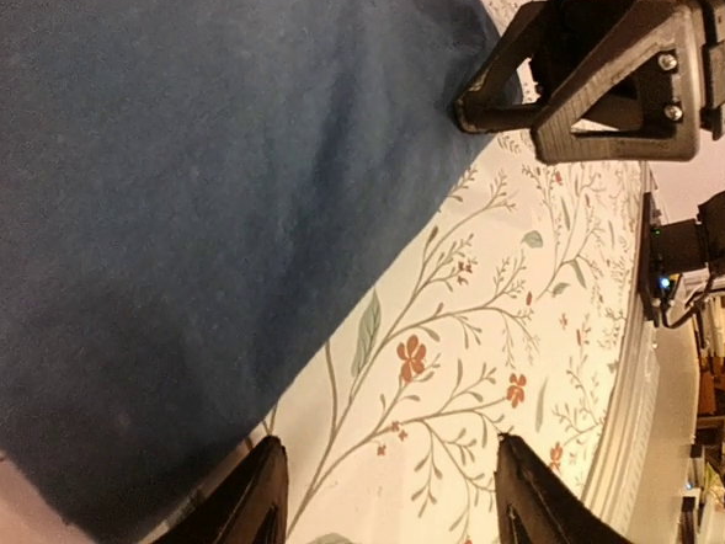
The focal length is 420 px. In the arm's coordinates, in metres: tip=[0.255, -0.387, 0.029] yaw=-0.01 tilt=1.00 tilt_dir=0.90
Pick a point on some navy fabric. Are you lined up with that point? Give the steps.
Navy fabric: pixel (230, 140)
Going straight down, the gripper lands at: (327, 440)
Offset right in the picture ≈ -0.039 m
Offset up in the picture ≈ 0.080 m
Picture right, in the arm's axes = (cos(yaw), sin(yaw)) = (cos(-0.01), sin(-0.01)) = (1.000, -0.010)
Picture up, in the arm's axes = (-sin(yaw), cos(yaw)) = (0.010, 1.000)
Move = offset right × picture right + offset up × picture up = -0.039 × (1.000, -0.010) + 0.080 × (0.010, 1.000) = (-0.038, 0.080) m
Goal = tip + move = (0.255, -0.387) + (-0.038, 0.080) = (0.217, -0.307) m
Distance to move = √((-0.038)² + 0.080²) = 0.089 m
Lined up (within 0.02 m)? 0.089 ≥ 0.02, so no
